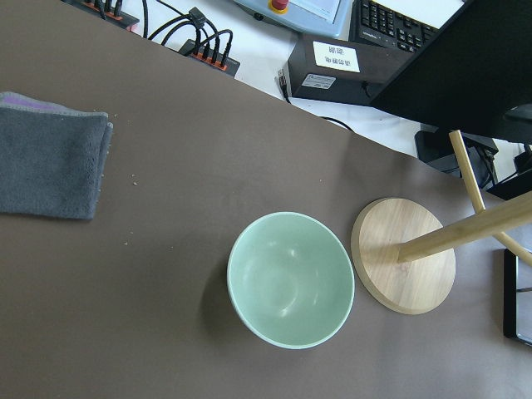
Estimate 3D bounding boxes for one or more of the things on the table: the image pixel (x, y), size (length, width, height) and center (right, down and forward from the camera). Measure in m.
1. light green bowl: [291, 279]; [0.129, 0.127, 0.054]; [0.019, 0.086, 0.405] m

